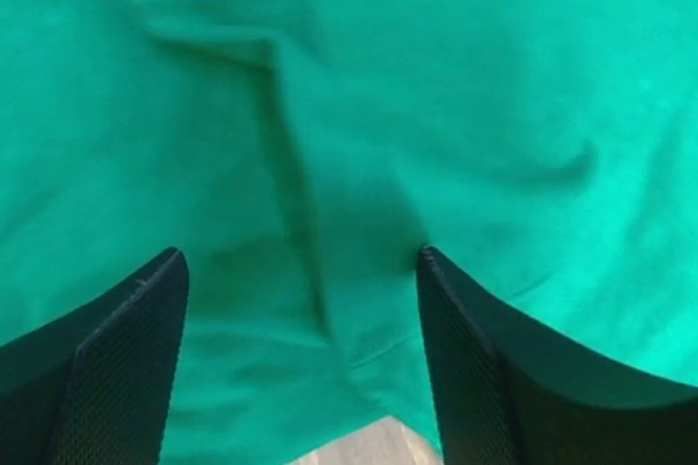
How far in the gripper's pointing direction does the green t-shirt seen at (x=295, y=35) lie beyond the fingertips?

~51 mm

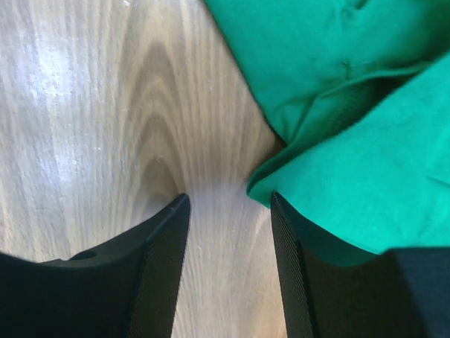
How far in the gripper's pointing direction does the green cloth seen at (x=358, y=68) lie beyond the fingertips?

~40 mm

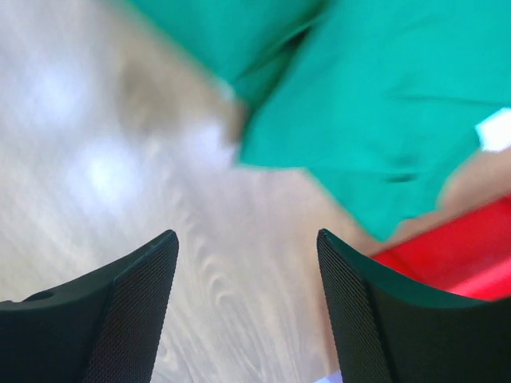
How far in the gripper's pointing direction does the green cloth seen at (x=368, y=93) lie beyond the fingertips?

~111 mm

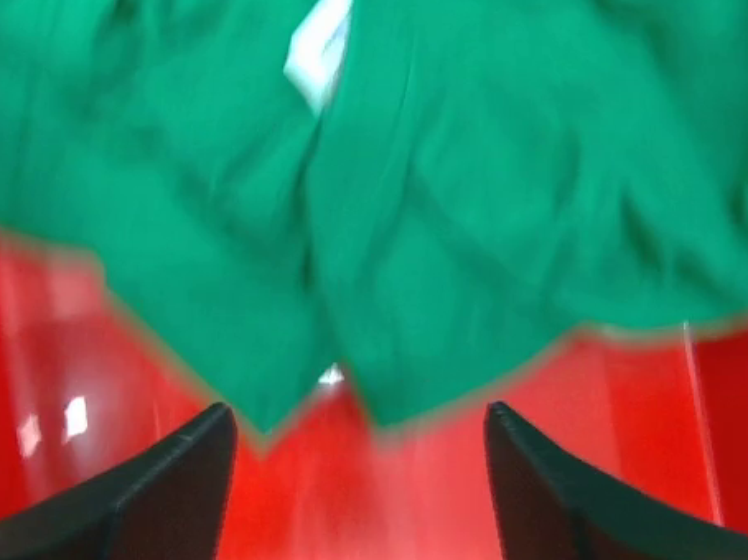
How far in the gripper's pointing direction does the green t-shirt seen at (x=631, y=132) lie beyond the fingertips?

~117 mm

